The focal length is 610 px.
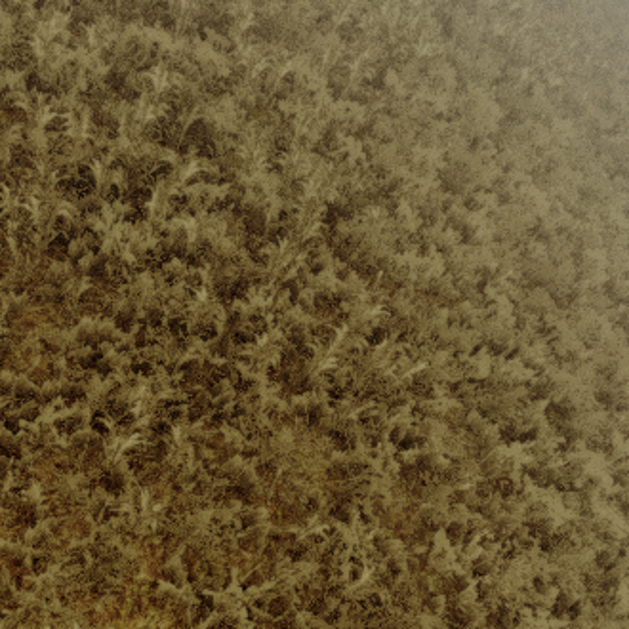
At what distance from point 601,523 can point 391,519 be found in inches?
96.5

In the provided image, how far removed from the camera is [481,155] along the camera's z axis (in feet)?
31.0

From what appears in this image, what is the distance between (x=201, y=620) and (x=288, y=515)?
1.23 m

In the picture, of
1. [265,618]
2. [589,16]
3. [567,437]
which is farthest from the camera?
[589,16]

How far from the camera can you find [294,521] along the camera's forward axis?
18.3ft

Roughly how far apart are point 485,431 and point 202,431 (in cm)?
311

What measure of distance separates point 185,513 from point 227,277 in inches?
94.2

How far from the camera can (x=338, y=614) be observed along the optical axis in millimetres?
4842

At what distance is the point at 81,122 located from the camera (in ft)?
20.5

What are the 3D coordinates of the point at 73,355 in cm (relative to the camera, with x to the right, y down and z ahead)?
(-192, 33, 543)

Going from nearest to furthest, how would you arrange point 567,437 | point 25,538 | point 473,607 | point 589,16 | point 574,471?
point 25,538
point 473,607
point 574,471
point 567,437
point 589,16

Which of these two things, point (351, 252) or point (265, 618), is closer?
point (265, 618)

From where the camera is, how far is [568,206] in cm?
993

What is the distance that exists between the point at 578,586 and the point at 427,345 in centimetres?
289

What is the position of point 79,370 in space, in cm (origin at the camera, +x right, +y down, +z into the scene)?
(-195, 48, 563)

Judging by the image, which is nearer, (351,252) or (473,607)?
(473,607)

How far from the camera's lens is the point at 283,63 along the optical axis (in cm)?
814

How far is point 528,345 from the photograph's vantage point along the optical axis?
25.5ft

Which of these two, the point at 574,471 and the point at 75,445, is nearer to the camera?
the point at 75,445

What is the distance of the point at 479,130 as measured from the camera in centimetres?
978

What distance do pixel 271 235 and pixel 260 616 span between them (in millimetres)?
4043

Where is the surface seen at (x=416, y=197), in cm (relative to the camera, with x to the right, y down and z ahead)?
(140, -157, 802)

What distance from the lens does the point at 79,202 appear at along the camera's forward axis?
598 cm
